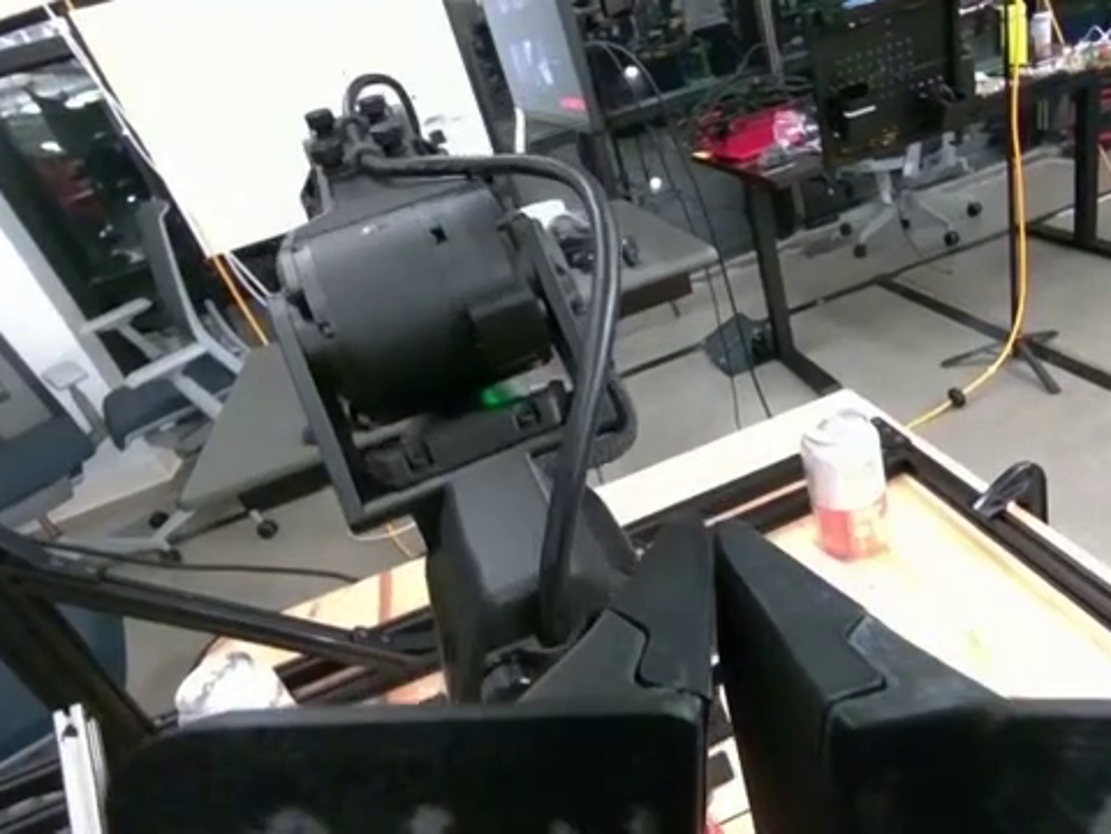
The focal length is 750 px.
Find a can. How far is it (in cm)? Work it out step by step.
Pixel: (839, 443)
Edge pixels: (834, 416), (861, 557)
Size in pixels = √((861 - 834)² + (557 - 416)²) = 144 px
Actual size ≈ 12.9 cm
Depth = focal length × actual size / size in pixels = 750 × 12.9 / 144 = 67.2 cm
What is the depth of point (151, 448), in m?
2.73
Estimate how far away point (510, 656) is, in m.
0.17
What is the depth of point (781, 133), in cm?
248.3
